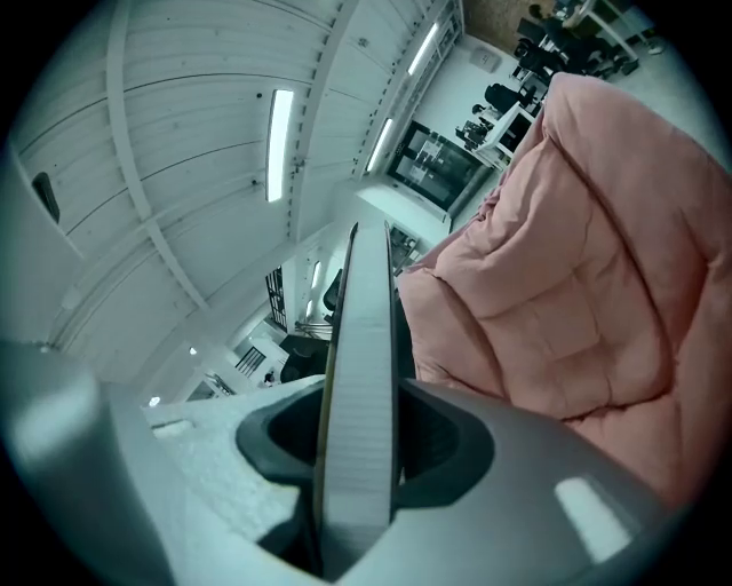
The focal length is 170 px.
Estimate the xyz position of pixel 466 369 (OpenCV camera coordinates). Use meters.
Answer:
(0.236, 0.181, 0.358)

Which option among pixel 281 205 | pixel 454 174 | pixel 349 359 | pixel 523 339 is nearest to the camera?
pixel 349 359

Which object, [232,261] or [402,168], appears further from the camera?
[402,168]

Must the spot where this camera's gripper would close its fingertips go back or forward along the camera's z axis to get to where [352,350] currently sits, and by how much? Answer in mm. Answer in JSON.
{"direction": "back", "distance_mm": 19}

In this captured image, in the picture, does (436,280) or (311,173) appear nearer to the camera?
(436,280)

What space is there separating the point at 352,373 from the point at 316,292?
5.103 metres

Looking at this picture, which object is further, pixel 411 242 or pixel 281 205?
pixel 411 242

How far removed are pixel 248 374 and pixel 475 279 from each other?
715.4cm

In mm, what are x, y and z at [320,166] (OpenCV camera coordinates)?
(-841, -2314, 2677)

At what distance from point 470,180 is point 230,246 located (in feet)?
19.415

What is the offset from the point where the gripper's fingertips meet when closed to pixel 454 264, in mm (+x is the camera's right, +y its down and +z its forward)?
(207, -117, 259)

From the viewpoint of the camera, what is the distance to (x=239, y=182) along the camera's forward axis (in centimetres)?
157.5

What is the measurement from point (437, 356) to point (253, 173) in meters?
2.379

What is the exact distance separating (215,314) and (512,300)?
3.203 meters

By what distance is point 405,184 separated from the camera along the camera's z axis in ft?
16.178

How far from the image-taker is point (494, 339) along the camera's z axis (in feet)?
1.130

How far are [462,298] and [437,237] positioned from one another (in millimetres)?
3714

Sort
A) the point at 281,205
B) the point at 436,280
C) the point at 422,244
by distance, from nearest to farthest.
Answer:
the point at 436,280 < the point at 281,205 < the point at 422,244

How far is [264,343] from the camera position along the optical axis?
533.4 cm

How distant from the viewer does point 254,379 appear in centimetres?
507.8

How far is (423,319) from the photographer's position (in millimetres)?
430

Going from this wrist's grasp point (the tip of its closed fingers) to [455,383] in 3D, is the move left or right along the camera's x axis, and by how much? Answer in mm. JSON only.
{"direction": "right", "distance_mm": 220}

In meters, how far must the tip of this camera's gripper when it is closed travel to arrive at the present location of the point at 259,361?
7.090

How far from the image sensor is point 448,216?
4.767m

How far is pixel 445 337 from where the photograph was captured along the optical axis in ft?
1.280

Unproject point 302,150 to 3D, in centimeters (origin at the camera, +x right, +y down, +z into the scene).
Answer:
(-90.7, -201.4, 193.7)

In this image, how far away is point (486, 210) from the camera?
0.311 m
